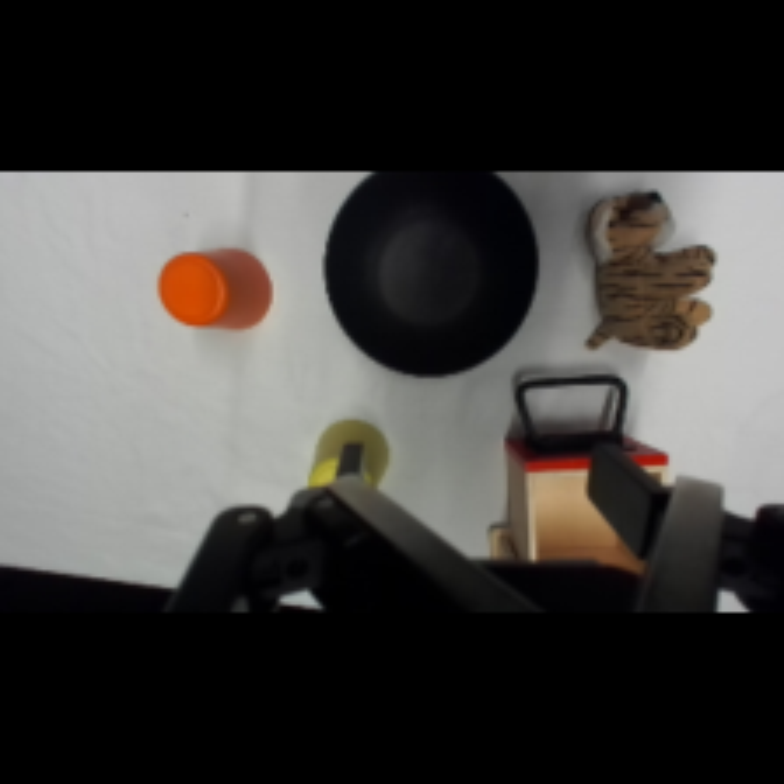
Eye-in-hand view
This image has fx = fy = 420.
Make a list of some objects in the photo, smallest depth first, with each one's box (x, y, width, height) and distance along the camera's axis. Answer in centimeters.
orange cup: [158, 248, 115, 81]; 34.5 cm
tiger plush toy: [588, 192, 130, 158]; 36.7 cm
black bowl: [326, 172, 213, 206]; 40.7 cm
wooden box: [508, 438, 160, 136]; 45.6 cm

